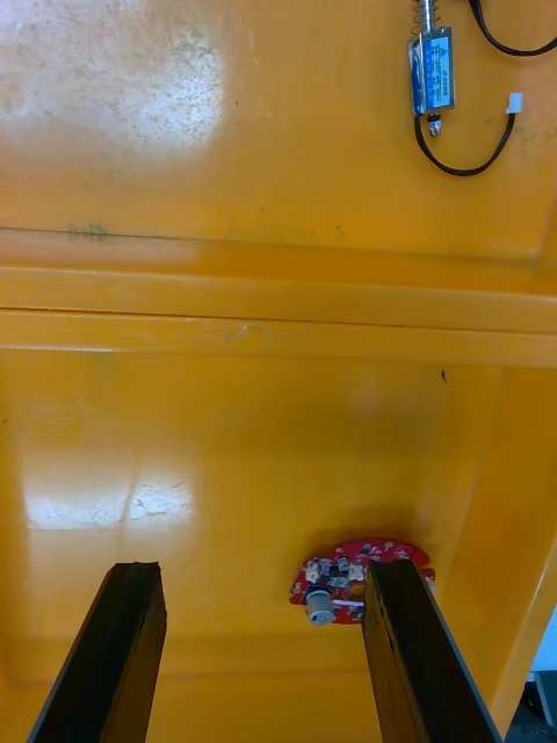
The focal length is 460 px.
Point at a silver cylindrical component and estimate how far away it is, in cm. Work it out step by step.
Position in the image: (319, 607)
Endpoints: (307, 610), (332, 605)
Apparent size = √((332 − 307)² + (610 − 605)²) = 25 px
True size ≈ 1.6 cm
Distance = focal length × true size ÷ apparent size = 460 × 1.6 ÷ 25 = 29.4 cm
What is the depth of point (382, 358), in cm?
17.7
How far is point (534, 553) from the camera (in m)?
0.24
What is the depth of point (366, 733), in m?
0.31
